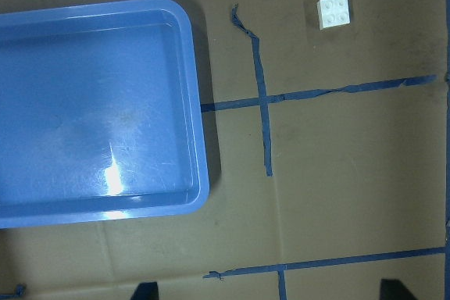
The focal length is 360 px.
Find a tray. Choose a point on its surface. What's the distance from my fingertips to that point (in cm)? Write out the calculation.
Where the fingertips would meet: at (267, 291), depth ≈ 16.0 cm
Tray: at (96, 138), depth ≈ 48.1 cm
Ahead = object depth - fingertip depth = 48.1 - 16.0 = 32.1 cm
Right of the fingertips ≈ -20.6 cm
Down from the fingertips ≈ -8.2 cm
Distance = √(ahead² + right² + down²) = √(32.1² + (-20.6)² + (-8.2)²) = 39.0 cm
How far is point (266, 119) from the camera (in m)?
0.473
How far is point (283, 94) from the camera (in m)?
0.466
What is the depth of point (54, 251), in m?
0.521
